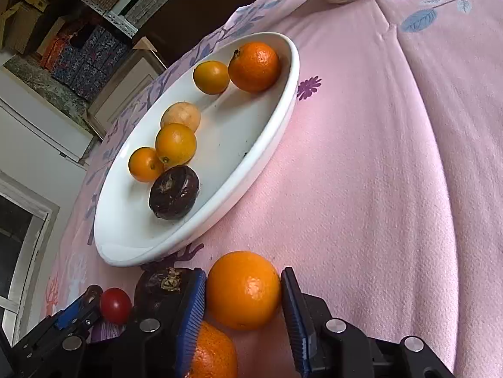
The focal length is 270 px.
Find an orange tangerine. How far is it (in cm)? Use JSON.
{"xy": [243, 290], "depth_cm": 10.5}
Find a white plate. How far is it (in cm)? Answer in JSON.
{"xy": [269, 139], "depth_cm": 13.2}
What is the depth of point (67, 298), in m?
0.321
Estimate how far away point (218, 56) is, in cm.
27.1
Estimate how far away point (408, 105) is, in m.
0.119
